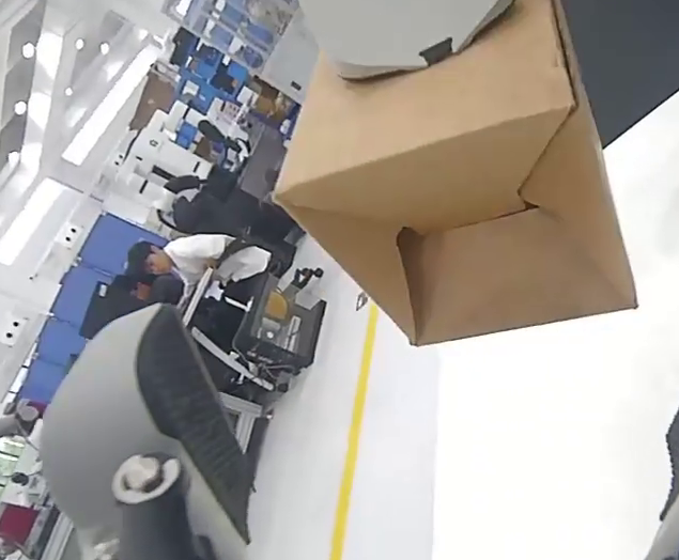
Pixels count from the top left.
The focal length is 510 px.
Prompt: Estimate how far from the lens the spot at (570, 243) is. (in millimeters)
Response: About 157mm from the camera.

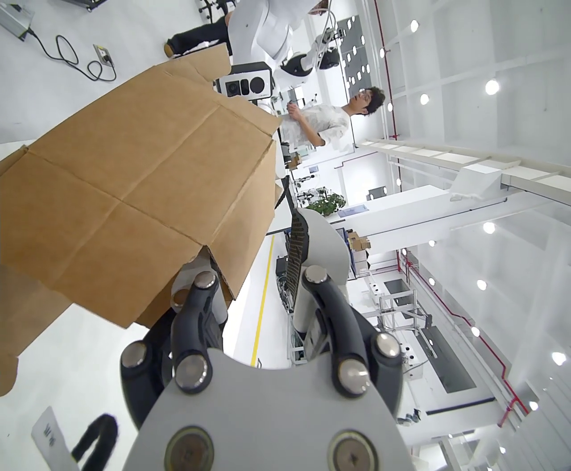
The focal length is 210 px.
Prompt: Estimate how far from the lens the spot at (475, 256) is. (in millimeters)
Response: About 4927mm from the camera.

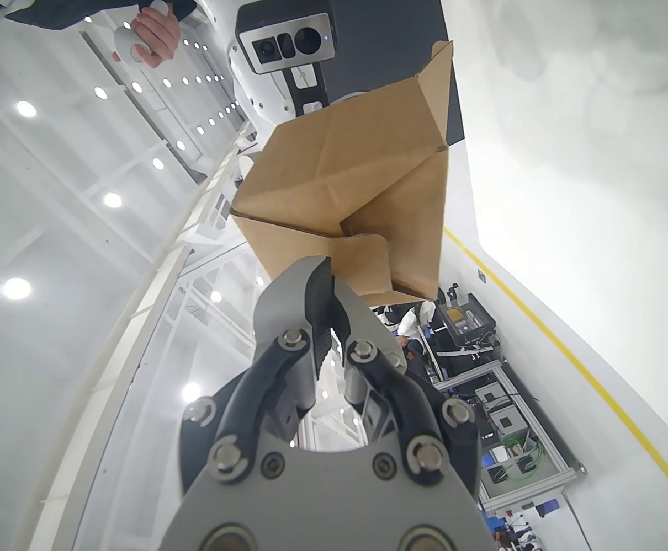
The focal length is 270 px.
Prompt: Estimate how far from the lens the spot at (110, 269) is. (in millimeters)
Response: About 6975mm from the camera.

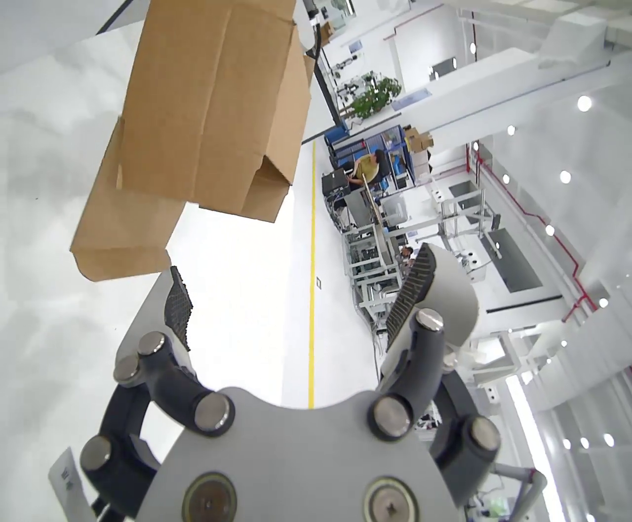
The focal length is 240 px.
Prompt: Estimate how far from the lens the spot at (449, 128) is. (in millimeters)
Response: About 4432mm from the camera.

